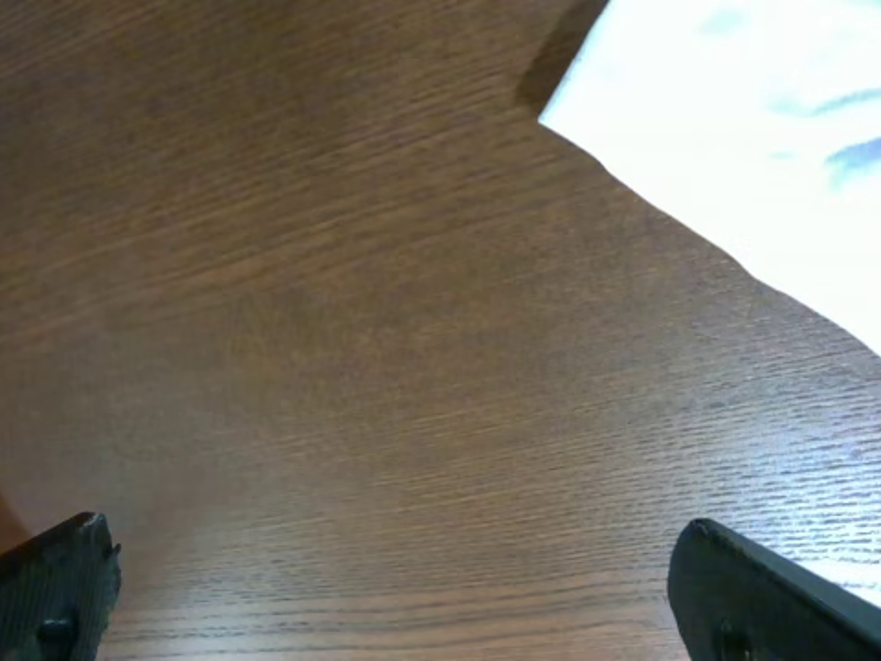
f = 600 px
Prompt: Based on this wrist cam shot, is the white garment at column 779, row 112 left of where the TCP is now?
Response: No.

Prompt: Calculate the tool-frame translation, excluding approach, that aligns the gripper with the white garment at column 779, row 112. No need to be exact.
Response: 11 centimetres to the right, 6 centimetres up.

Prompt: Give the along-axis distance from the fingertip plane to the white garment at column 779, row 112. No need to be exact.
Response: 11 centimetres.

